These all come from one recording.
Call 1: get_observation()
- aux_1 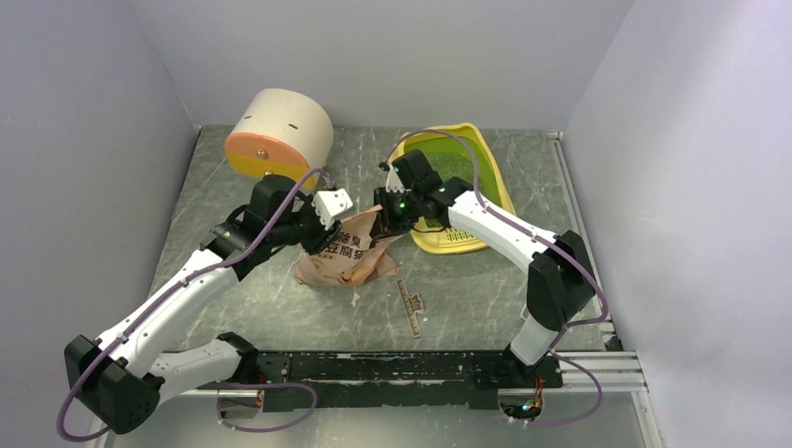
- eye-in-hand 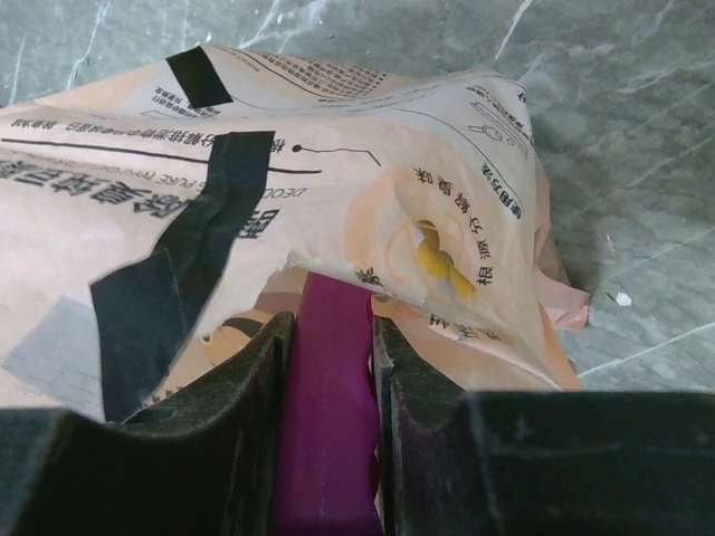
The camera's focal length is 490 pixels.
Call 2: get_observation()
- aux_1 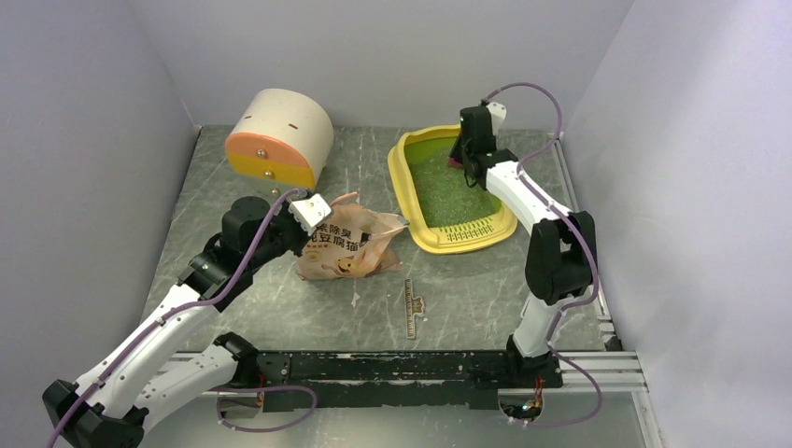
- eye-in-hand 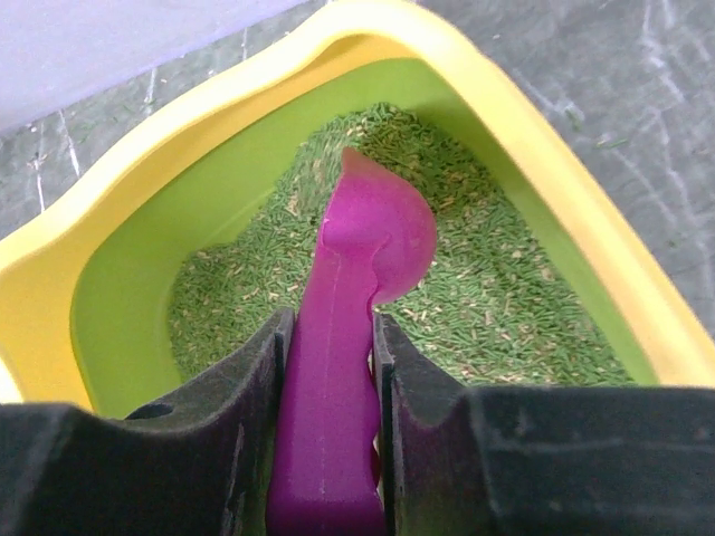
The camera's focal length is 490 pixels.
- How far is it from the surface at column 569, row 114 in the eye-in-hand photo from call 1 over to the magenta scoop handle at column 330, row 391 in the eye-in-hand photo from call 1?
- 7.3 inches
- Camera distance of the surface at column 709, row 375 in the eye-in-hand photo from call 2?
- 6.0 inches
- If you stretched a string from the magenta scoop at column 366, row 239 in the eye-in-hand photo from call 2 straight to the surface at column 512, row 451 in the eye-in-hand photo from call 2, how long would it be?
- 5.6 inches
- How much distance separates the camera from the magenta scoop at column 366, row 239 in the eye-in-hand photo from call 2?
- 6.8 inches
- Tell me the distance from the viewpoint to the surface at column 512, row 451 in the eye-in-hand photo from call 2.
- 1.3 inches
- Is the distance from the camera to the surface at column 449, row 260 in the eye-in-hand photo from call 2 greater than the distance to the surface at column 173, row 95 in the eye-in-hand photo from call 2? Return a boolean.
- false
